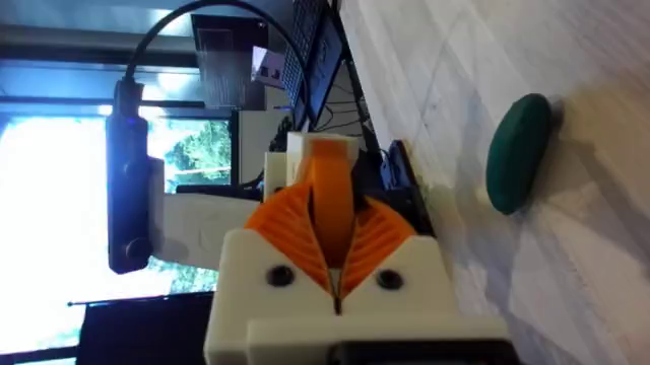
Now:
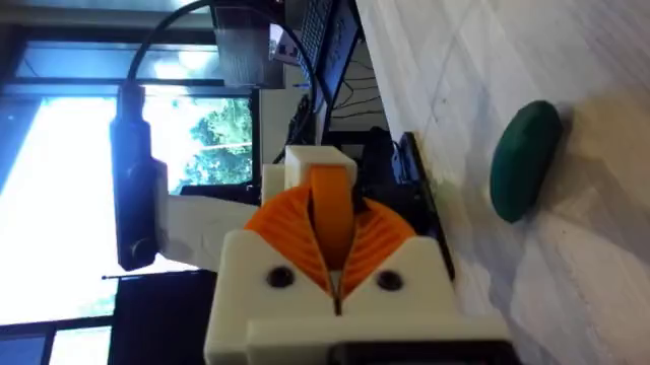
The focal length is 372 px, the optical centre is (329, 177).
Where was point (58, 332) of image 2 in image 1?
[16, 363]
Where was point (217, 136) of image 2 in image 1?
[193, 161]
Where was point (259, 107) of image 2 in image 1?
[239, 130]
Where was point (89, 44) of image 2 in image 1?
[65, 63]
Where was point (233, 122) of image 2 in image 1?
[209, 146]
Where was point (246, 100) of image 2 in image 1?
[224, 124]
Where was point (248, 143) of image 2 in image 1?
[224, 167]
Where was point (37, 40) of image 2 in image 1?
[8, 58]
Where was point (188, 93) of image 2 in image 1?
[166, 115]
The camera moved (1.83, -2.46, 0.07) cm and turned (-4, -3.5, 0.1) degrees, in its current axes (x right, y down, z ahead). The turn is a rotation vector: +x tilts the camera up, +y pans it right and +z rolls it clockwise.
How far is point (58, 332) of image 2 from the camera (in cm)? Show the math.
In image 1: (16, 363)
Lens distortion: small
Corrected for the turn = (16, 363) rotated by (4, 3.5, -0.1) degrees = (62, 324)
Disparity in y = 324 - 332 = -8 px, too small to triangulate
Estimated depth: about 209.1 cm
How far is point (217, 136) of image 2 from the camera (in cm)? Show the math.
In image 1: (193, 161)
Lens distortion: small
Corrected for the turn = (193, 161) rotated by (4, 3.5, -0.1) degrees = (218, 136)
Disparity in x = 218 - 217 = 1 px, too small to triangulate
Estimated depth: about 289.9 cm
